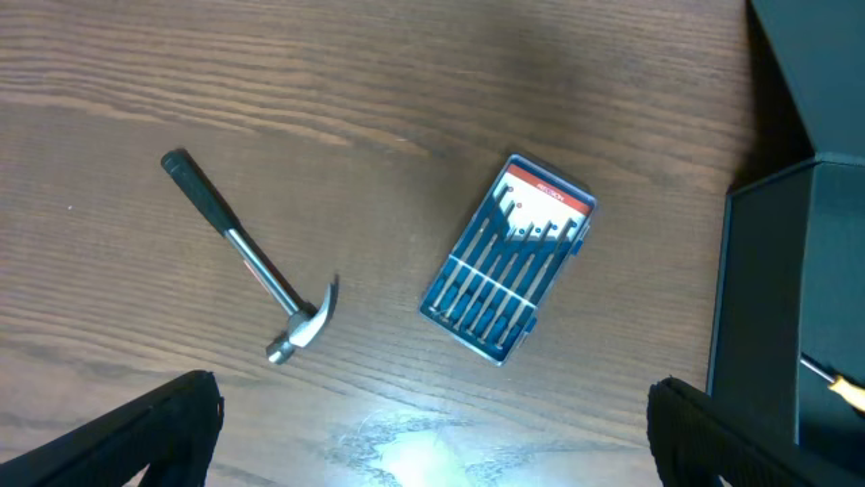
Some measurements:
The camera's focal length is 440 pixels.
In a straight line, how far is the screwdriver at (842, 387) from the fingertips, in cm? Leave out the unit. 31.7
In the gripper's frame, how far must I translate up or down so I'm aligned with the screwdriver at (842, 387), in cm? 12.9 down
